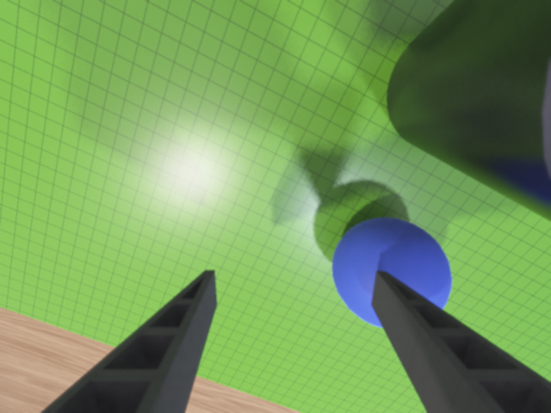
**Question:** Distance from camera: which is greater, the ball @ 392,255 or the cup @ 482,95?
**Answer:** the ball

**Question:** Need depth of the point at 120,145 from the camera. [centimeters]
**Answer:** 14.0 cm

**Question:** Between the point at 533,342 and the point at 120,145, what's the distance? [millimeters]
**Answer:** 314 mm

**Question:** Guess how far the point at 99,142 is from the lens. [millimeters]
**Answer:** 140 mm

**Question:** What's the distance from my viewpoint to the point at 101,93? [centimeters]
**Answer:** 13.1 cm

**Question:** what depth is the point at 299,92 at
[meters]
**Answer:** 0.128 m

